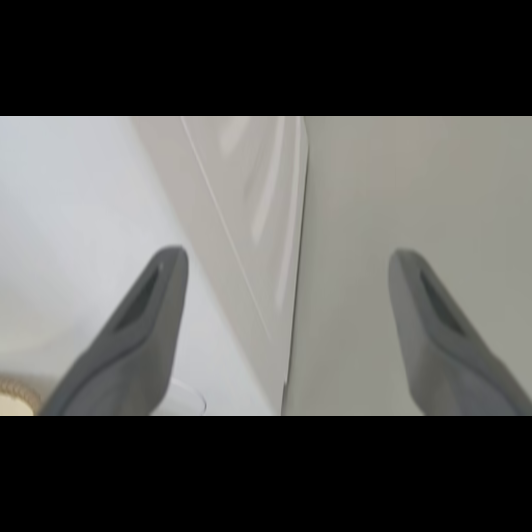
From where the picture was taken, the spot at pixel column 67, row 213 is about 10 inches away.
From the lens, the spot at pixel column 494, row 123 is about 25 inches away.
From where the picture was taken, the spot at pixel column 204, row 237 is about 12 inches away.
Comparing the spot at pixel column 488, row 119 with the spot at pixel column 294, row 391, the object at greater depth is the spot at pixel column 488, row 119.
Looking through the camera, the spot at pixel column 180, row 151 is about 10 inches away.
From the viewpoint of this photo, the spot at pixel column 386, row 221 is 23 inches away.
